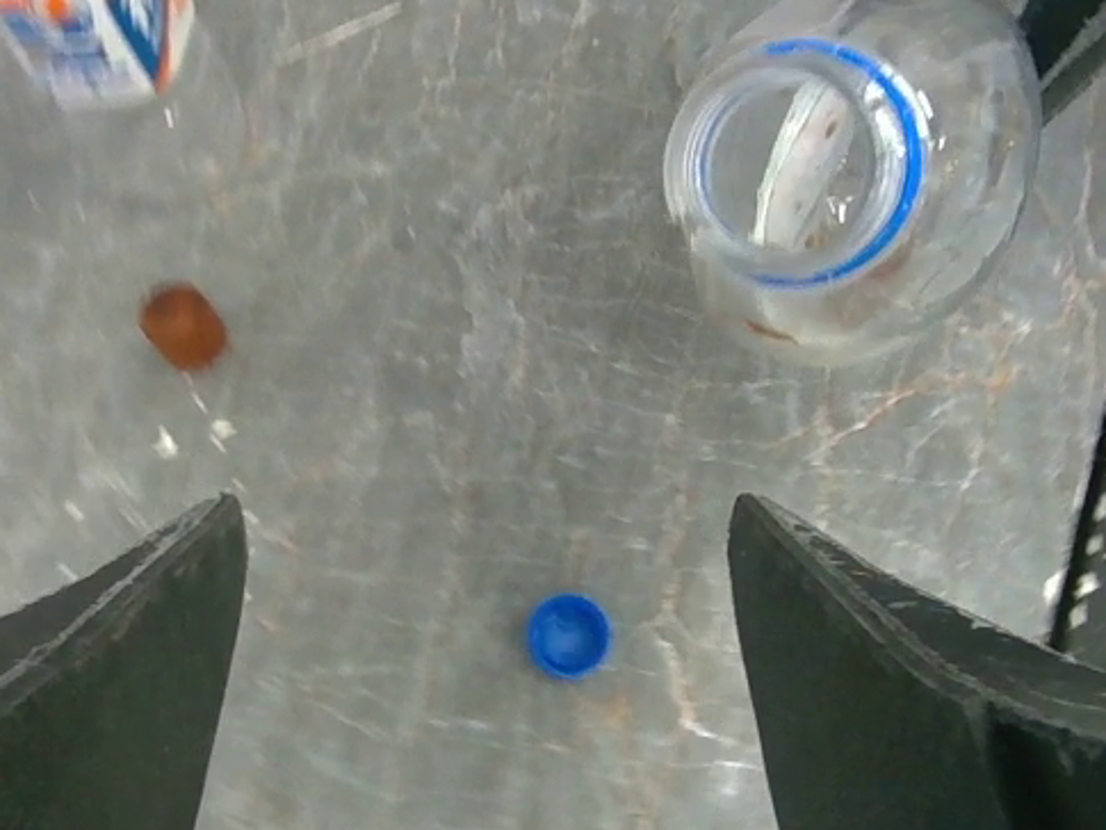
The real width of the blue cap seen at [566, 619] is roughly 30 millimetres.
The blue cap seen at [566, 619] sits 371 millimetres from the camera.
